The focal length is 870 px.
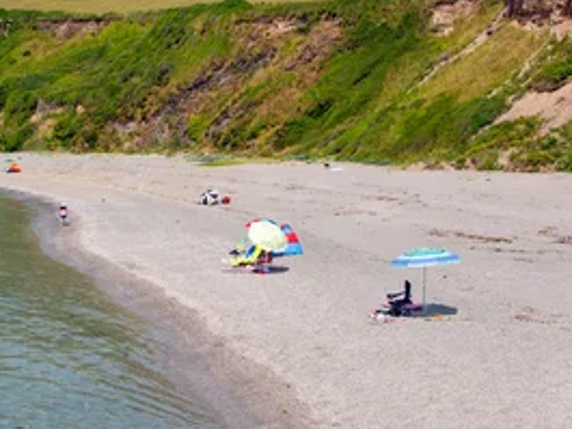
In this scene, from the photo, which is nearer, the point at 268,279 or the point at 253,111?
the point at 268,279

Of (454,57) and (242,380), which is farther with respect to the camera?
(454,57)

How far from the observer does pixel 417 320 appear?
19.2m

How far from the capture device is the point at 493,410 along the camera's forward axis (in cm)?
1375

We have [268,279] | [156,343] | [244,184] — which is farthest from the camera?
[244,184]

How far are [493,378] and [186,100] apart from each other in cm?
5860

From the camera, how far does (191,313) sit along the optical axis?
2099 centimetres

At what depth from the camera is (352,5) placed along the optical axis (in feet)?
234

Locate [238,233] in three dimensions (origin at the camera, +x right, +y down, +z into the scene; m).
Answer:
(-1.76, 0.71, 32.10)

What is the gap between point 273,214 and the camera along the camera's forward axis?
36.5m

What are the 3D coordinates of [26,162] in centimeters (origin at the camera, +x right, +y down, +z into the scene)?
(-1968, -400, 6523)

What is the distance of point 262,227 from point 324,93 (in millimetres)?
42175

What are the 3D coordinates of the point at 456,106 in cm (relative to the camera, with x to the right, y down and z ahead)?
(959, -608, 5220)

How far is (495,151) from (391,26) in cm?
2480

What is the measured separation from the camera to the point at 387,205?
122ft

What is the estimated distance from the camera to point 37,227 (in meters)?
35.9

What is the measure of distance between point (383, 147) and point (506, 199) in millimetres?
17739

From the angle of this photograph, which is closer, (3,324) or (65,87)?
(3,324)

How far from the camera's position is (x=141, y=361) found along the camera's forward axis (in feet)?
58.4

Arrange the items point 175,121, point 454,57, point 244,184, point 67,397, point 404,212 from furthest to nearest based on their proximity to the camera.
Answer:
point 175,121, point 454,57, point 244,184, point 404,212, point 67,397

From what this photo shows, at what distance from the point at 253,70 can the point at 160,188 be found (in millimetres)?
25635

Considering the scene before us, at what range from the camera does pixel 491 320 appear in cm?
1897

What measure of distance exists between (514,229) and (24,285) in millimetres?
16172
